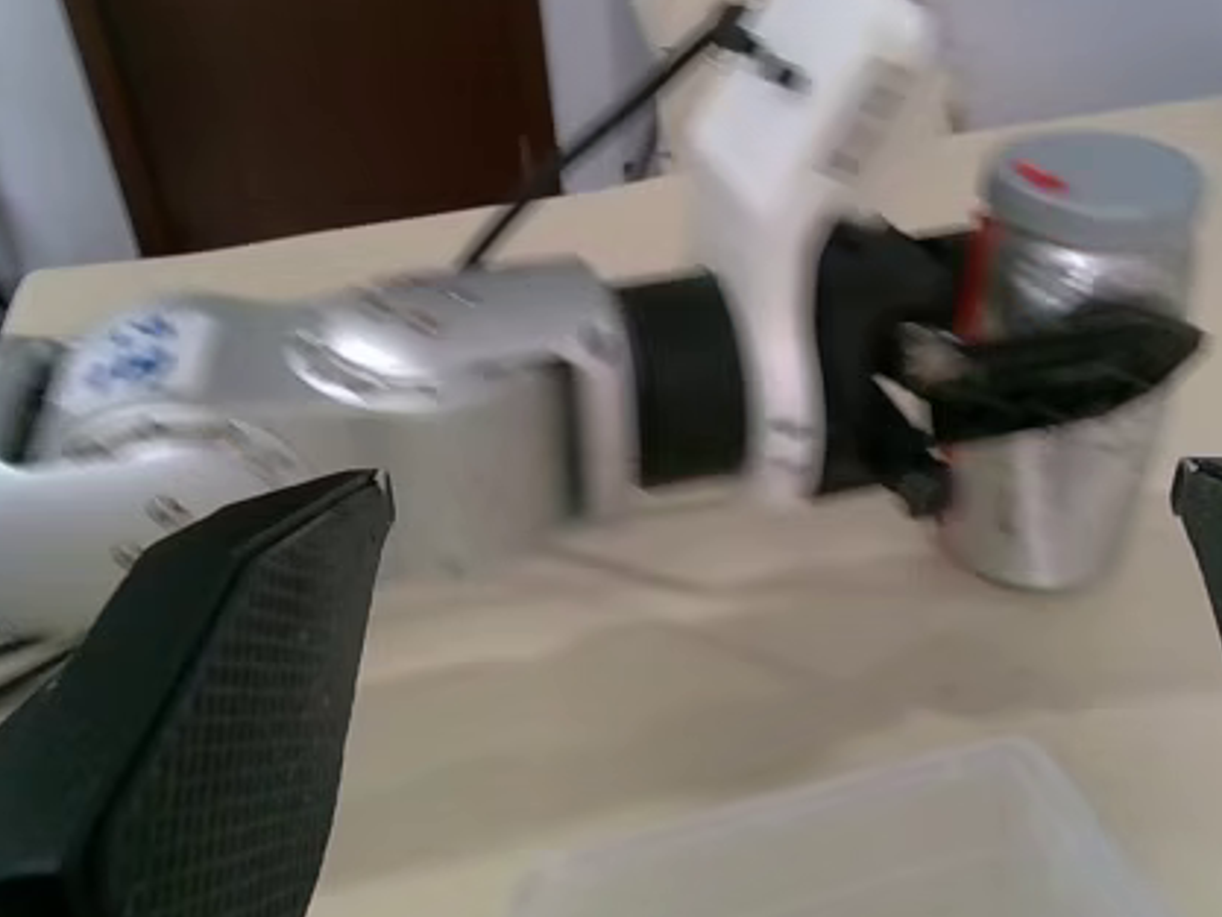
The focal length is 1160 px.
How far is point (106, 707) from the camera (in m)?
0.06
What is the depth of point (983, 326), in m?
0.29
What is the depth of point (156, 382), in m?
0.21
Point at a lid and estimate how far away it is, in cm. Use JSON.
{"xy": [1100, 191], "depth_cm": 27.4}
